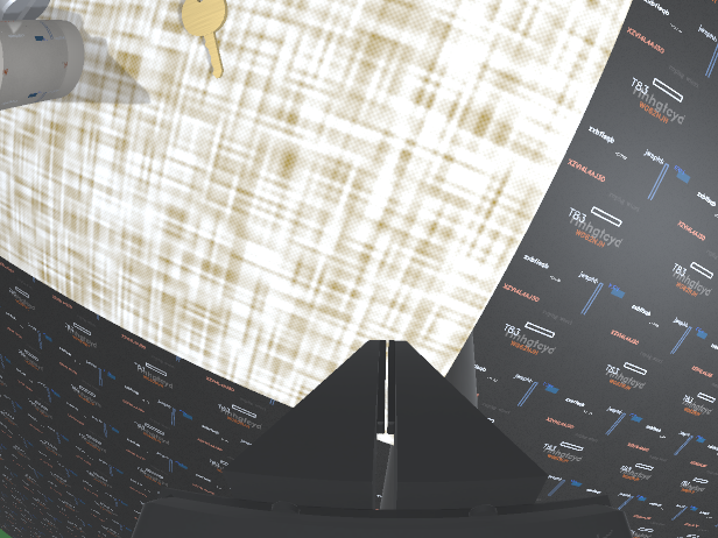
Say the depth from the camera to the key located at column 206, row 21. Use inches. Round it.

8 in

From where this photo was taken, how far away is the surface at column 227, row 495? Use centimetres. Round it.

144 cm

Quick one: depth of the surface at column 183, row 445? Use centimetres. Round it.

136 cm

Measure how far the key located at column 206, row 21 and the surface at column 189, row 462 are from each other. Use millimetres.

1538 mm

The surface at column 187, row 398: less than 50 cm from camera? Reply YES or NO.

NO

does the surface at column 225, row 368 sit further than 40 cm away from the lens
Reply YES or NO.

NO

